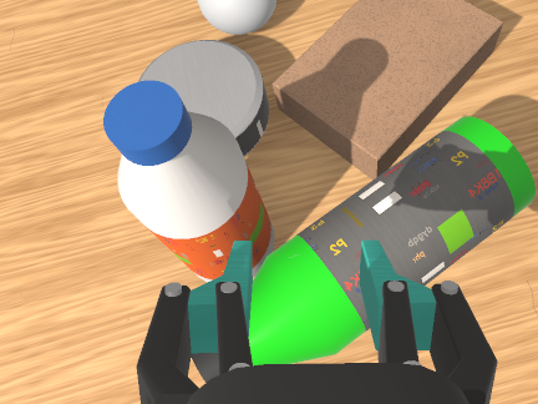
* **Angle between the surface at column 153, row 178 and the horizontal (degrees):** 64°
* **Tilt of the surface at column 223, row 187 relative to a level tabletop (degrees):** 64°
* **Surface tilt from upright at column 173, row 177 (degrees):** 26°
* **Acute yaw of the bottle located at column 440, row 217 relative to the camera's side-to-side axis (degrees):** 34°
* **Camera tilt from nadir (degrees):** 23°
